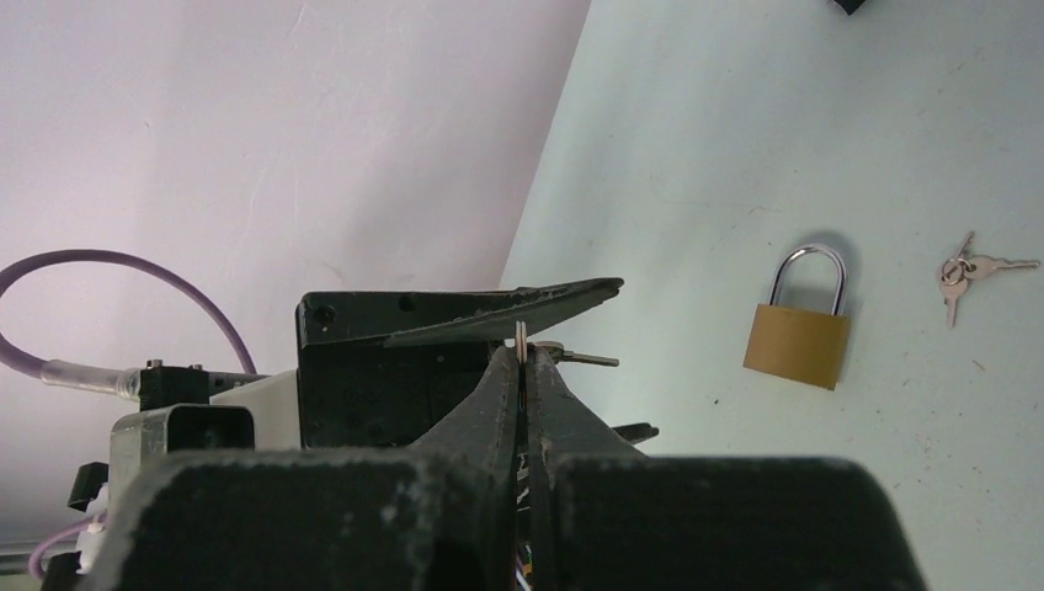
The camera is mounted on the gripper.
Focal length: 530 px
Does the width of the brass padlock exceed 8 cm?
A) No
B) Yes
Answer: A
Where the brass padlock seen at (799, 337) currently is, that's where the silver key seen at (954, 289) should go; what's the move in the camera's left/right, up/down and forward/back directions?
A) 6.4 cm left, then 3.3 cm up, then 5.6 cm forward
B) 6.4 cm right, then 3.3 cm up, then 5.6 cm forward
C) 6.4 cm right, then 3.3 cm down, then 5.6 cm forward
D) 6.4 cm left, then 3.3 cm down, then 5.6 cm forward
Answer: D
